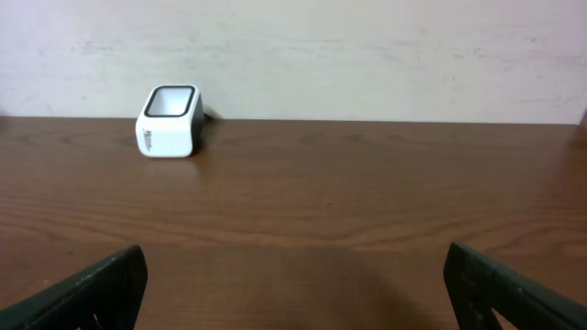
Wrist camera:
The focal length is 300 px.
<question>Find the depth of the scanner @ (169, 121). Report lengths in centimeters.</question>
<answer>about 45.6 centimeters</answer>
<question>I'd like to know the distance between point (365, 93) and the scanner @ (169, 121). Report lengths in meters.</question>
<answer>about 0.366 meters</answer>
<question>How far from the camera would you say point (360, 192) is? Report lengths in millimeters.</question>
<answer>about 405 millimeters</answer>
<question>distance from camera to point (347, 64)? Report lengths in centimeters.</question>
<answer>about 55.9 centimeters</answer>
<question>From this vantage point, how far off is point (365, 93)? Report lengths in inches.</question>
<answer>about 23.1 inches</answer>
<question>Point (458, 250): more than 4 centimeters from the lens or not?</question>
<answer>yes</answer>
